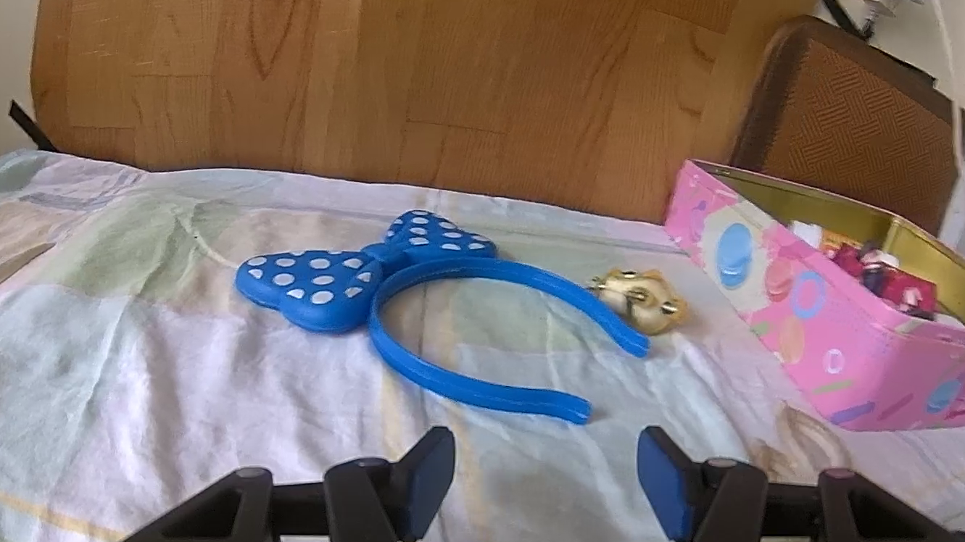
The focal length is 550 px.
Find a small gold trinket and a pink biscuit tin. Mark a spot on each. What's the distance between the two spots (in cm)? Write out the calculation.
Small gold trinket: pixel (641, 299), depth ≈ 29.6 cm
Pink biscuit tin: pixel (847, 339), depth ≈ 25.1 cm
Gap in the image plane ≈ 10.6 cm
Depth gap = 29.6 - 25.1 = 4.5 cm
Distance = √(gap in the image plane² + depth gap²) = √(10.6² + 4.5²) = 11.5 cm
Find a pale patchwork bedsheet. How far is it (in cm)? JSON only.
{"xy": [159, 390], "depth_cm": 17.4}
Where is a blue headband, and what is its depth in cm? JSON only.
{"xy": [380, 339], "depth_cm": 23.1}
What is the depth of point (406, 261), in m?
0.300
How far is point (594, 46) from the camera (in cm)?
42.7
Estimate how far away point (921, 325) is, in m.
0.226
